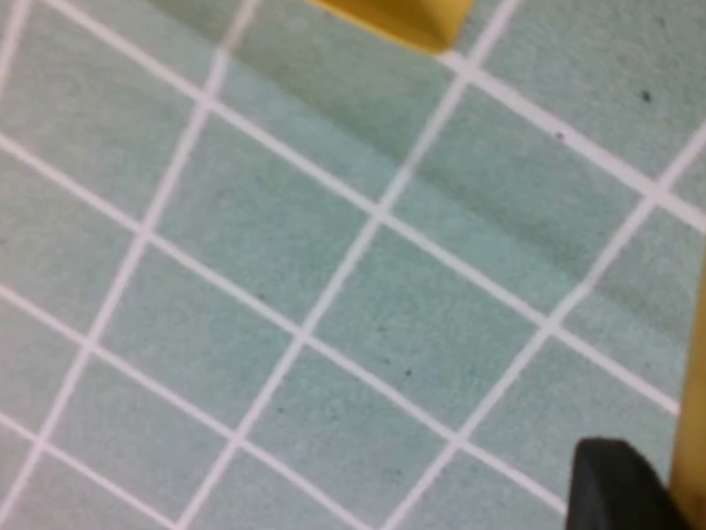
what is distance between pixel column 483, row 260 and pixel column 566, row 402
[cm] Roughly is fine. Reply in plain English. The straight-line distance between pixel column 483, row 260 and pixel column 566, row 402 is 4 cm.
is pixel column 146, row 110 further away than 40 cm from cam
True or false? False
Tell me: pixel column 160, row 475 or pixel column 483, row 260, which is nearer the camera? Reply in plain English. Comparing pixel column 160, row 475 with pixel column 483, row 260, the nearer to the camera is pixel column 483, row 260.
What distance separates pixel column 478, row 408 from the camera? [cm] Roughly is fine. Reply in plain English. From the viewpoint of this photo, pixel column 478, row 408 is 21 cm away.
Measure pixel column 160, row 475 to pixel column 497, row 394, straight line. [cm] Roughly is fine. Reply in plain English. The vector from pixel column 160, row 475 to pixel column 497, row 394 has a length of 10 cm.
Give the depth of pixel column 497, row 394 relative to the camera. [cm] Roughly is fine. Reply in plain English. Judging by eye, pixel column 497, row 394 is 21 cm from the camera.
